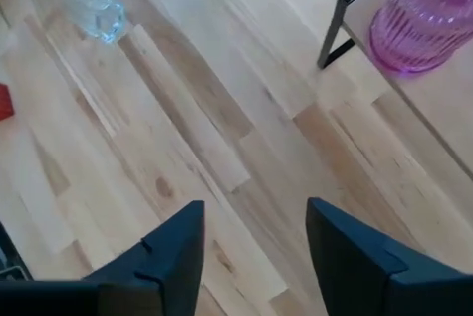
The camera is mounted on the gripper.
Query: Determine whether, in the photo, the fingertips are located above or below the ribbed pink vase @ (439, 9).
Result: Below.
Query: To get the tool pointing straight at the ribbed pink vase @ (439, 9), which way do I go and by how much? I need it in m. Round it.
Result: Right: 0.11 m, up: 0.07 m.
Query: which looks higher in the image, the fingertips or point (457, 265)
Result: The fingertips.
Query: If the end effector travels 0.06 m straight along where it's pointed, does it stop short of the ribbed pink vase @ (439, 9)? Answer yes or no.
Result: Yes.
